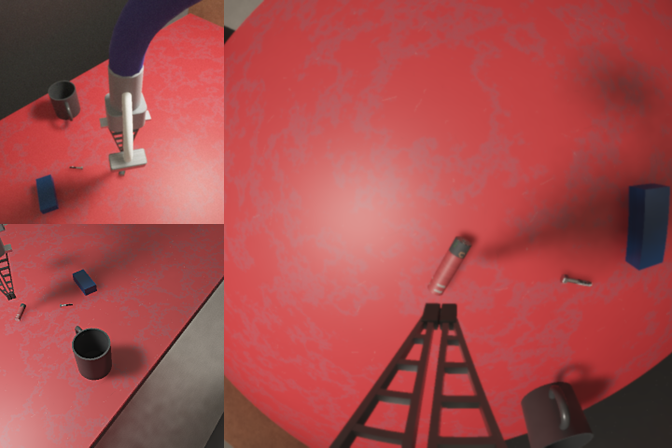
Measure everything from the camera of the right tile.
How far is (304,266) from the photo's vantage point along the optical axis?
20.2 centimetres

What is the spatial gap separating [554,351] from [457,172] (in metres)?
0.215

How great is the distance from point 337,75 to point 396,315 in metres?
0.221

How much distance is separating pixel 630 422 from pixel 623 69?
67.1 centimetres

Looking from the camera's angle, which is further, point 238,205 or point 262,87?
point 238,205

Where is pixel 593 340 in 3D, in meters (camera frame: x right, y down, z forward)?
(0.165, 0.135, 0.211)

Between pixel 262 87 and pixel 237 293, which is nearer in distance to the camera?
pixel 262 87

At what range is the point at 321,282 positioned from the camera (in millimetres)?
205

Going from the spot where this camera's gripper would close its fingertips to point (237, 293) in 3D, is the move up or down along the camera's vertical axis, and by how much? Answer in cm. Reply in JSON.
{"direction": "down", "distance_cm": 4.4}

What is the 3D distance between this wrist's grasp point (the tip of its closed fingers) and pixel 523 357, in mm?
151

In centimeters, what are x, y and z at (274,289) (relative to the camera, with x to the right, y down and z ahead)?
(-20.0, 7.3, 21.3)

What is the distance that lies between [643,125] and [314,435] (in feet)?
2.614

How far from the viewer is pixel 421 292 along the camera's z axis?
0.658 feet

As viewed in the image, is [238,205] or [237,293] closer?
[238,205]

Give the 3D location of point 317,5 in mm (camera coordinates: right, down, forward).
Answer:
(-134, -210, 134)

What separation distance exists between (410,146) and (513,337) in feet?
0.654

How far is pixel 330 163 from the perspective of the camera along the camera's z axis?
0.175 metres

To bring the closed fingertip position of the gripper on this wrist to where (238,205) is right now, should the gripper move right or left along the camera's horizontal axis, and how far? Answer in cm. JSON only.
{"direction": "left", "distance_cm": 23.1}

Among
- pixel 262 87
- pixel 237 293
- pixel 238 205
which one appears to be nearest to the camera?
pixel 262 87

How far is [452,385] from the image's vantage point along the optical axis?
23.4 cm

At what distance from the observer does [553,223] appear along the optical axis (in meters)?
0.179

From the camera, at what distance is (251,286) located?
217 millimetres

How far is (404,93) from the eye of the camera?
0.159 meters

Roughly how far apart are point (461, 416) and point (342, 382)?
172 millimetres

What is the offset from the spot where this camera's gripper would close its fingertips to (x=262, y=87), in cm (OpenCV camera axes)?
(-18.5, -18.4, 2.3)

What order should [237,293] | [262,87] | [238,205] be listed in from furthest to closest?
[237,293] > [238,205] > [262,87]

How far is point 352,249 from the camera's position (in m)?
0.194
